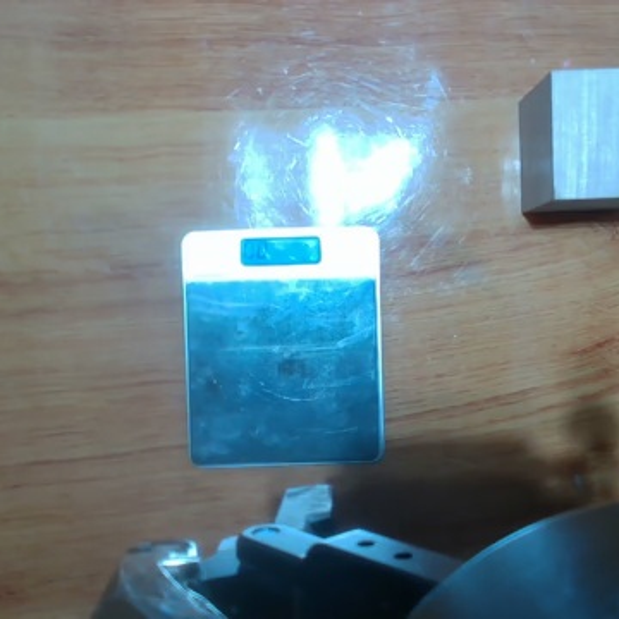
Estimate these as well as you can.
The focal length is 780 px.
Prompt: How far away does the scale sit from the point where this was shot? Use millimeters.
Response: 413

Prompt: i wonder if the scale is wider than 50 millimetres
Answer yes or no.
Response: Yes.

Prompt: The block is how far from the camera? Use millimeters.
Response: 365

